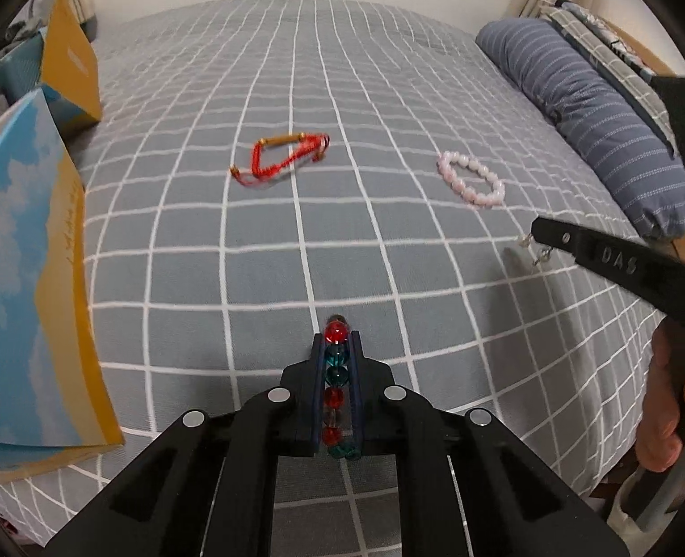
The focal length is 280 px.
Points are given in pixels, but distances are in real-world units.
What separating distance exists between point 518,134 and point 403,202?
1.154 ft

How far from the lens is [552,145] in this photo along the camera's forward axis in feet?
1.260

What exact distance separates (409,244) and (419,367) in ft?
0.257

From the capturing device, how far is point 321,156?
20.5 centimetres

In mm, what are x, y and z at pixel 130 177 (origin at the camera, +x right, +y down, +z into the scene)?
(-174, -83, 165)

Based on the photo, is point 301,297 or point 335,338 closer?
point 335,338

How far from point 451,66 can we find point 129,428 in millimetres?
816

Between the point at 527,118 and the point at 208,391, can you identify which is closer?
the point at 208,391

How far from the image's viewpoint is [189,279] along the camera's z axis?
139 millimetres

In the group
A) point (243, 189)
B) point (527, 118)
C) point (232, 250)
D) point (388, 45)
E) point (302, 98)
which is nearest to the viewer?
point (232, 250)

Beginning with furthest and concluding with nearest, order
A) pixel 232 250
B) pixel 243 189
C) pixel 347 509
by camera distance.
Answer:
pixel 243 189 → pixel 232 250 → pixel 347 509

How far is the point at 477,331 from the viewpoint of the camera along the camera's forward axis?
157 millimetres

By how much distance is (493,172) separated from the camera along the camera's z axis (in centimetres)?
24.7

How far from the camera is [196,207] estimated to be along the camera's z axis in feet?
0.530

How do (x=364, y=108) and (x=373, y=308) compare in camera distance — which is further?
(x=364, y=108)

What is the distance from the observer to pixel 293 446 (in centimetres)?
5.9

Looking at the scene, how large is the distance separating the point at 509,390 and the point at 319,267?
14.4cm

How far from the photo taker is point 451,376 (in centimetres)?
14.2

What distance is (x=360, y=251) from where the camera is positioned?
166 millimetres

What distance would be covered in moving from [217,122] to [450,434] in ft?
0.950

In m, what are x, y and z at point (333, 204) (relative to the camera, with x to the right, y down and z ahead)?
(-0.006, -0.050, 0.180)

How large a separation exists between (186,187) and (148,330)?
0.106m

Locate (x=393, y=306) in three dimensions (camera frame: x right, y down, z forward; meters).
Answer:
(0.029, 0.016, 0.155)
